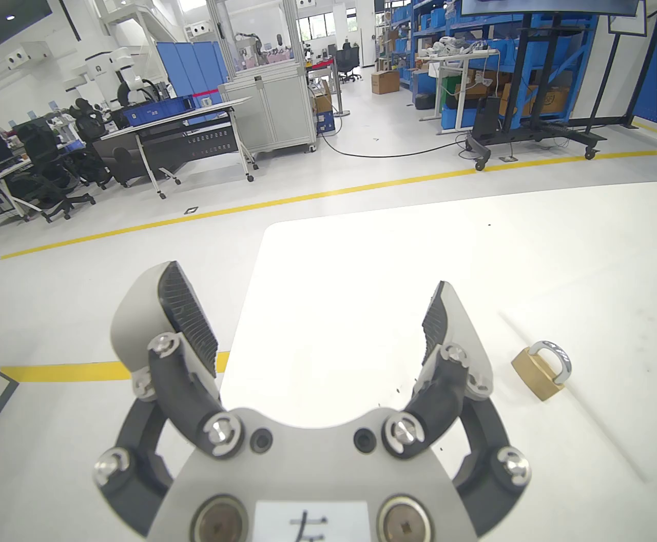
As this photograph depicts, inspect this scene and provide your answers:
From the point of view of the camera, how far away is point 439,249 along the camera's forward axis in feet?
1.28

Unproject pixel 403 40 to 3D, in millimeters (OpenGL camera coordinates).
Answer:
(1553, 4301, -4312)

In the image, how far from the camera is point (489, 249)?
37.3 cm

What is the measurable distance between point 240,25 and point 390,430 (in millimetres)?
3628

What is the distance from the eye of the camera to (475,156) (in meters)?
2.12

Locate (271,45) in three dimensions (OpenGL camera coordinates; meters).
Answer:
(-0.523, 2.439, -2.521)

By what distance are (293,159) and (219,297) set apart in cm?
196.2

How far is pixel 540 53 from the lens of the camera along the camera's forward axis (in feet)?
5.85

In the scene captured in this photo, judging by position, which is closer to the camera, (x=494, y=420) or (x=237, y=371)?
(x=494, y=420)

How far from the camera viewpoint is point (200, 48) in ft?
9.81

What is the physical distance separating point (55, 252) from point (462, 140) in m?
4.09

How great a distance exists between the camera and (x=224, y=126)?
7.797 ft

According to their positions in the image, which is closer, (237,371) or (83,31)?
(237,371)

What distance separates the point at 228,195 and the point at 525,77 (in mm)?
2906

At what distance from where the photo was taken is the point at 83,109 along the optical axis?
2781mm

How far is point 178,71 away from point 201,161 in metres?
1.13

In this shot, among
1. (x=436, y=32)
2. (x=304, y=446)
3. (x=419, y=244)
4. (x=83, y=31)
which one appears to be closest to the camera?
(x=304, y=446)

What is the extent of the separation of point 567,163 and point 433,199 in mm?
1243

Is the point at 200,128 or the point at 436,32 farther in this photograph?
the point at 436,32

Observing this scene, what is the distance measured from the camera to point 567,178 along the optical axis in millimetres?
1689

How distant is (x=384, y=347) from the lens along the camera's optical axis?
294mm

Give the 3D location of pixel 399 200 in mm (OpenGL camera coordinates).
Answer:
(591, 524, -1808)

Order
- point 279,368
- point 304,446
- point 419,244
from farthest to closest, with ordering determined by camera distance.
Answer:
point 419,244 > point 279,368 > point 304,446
